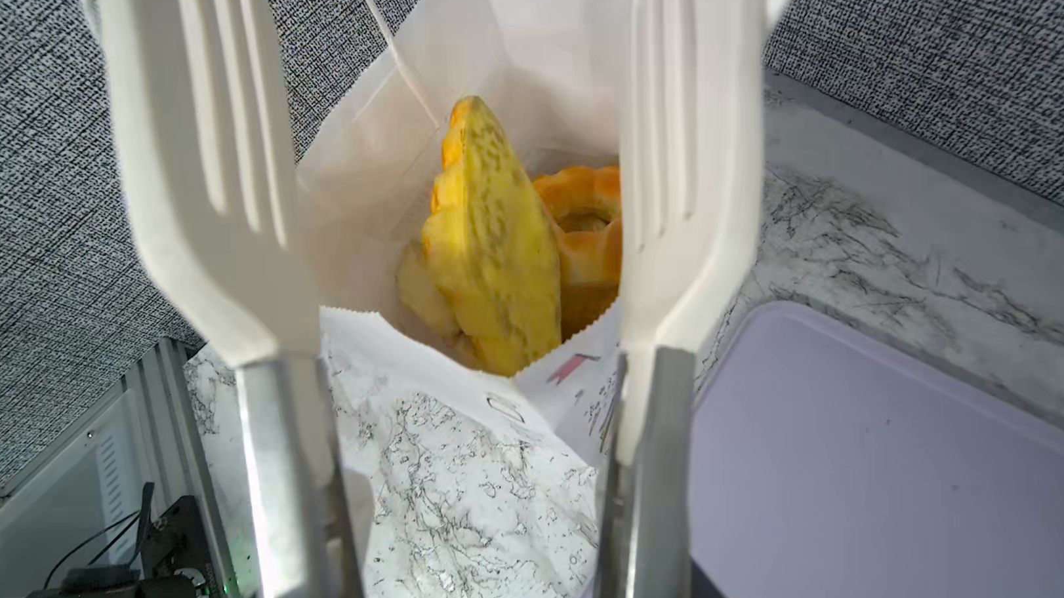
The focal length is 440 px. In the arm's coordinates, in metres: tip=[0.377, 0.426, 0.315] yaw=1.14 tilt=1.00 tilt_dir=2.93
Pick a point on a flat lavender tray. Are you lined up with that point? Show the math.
Flat lavender tray: pixel (901, 477)
Spot straight below the gripper: (603, 527)
Gap right in the image ~ 0.199 m
Gap up in the image ~ 0.027 m
Image right, in the arm's axes = (cos(yaw), sin(yaw)) = (cos(1.14), sin(1.14)) = (0.418, 0.909)
Image up, in the arm's axes = (-sin(yaw), cos(yaw)) = (-0.909, 0.418)
Move = gap right * image right + gap up * image up = 0.199 * (0.418, 0.909) + 0.027 * (-0.909, 0.418) = (0.059, 0.192) m
Target = tip + move = (0.377, 0.426) + (0.059, 0.192) = (0.436, 0.618) m
Distance to move = sqrt(0.059**2 + 0.192**2) = 0.201 m
Lined up (within 0.02 m)? 0.201 >= 0.02, so no
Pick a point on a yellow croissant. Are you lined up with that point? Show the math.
Yellow croissant: pixel (496, 239)
Spot straight below the gripper: (603, 527)
Gap right in the image ~ -0.019 m
Gap up in the image ~ 0.117 m
Image right, in the arm's axes = (cos(yaw), sin(yaw)) = (cos(1.14), sin(1.14)) = (0.418, 0.909)
Image up, in the arm's axes = (-sin(yaw), cos(yaw)) = (-0.909, 0.418)
Move = gap right * image right + gap up * image up = -0.019 * (0.418, 0.909) + 0.117 * (-0.909, 0.418) = (-0.114, 0.032) m
Target = tip + move = (0.377, 0.426) + (-0.114, 0.032) = (0.263, 0.458) m
Distance to move = sqrt((-0.114)**2 + 0.032**2) = 0.118 m
Lined up (within 0.02 m)? 0.118 >= 0.02, so no
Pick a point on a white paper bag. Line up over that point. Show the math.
White paper bag: pixel (493, 34)
Spot straight below the gripper: (603, 527)
Gap right in the image ~ -0.015 m
Gap up in the image ~ 0.246 m
Image right, in the arm's axes = (cos(yaw), sin(yaw)) = (cos(1.14), sin(1.14)) = (0.418, 0.909)
Image up, in the arm's axes = (-sin(yaw), cos(yaw)) = (-0.909, 0.418)
Move = gap right * image right + gap up * image up = -0.015 * (0.418, 0.909) + 0.246 * (-0.909, 0.418) = (-0.230, 0.089) m
Target = tip + move = (0.377, 0.426) + (-0.230, 0.089) = (0.147, 0.515) m
Distance to move = sqrt((-0.230)**2 + 0.089**2) = 0.247 m
Lined up before moving (within 0.02 m)? 0.247 >= 0.02, so no
